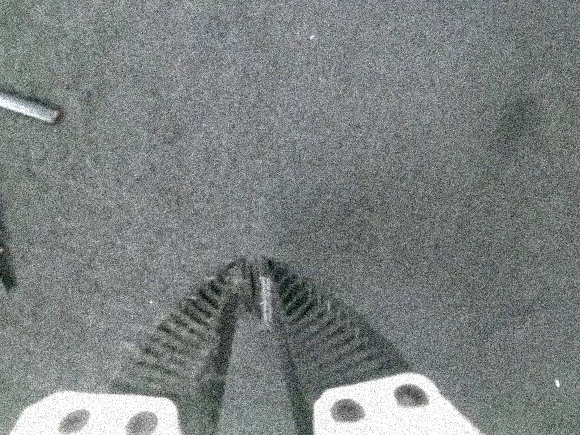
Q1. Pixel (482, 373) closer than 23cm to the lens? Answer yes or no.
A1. Yes

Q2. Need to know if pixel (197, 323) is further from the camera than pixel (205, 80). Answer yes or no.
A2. No

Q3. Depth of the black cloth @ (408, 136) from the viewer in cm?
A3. 13.0cm

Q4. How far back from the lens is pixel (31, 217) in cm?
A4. 13.5cm

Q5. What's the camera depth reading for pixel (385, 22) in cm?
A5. 12.1cm

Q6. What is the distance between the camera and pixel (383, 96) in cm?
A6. 12.6cm

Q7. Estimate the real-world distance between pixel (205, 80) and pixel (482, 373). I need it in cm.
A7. 14.4cm

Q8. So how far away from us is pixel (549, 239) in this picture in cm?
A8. 14.0cm

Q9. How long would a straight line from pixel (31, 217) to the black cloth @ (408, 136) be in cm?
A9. 12.4cm

